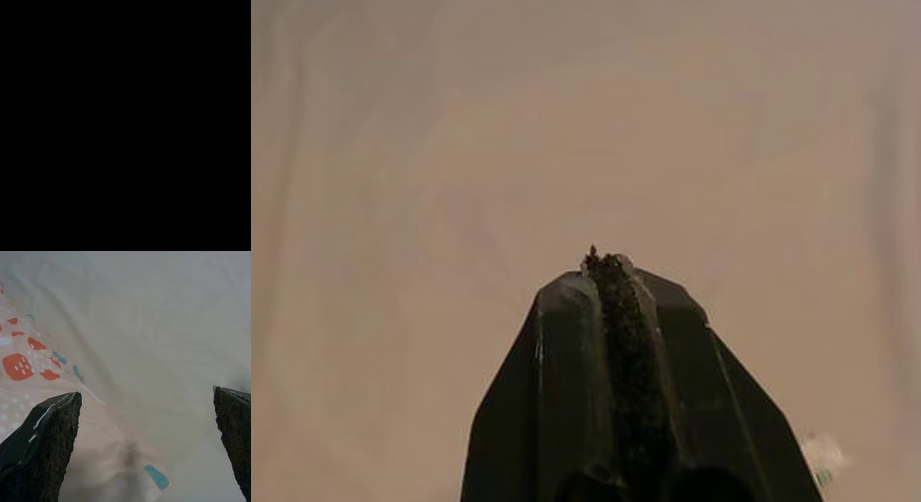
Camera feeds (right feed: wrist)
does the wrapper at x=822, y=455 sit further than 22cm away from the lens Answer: yes
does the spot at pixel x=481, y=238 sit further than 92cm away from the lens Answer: no
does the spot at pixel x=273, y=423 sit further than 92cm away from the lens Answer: no
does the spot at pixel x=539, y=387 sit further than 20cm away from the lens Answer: no
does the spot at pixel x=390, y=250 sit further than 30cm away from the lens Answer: yes
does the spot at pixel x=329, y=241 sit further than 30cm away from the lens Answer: yes
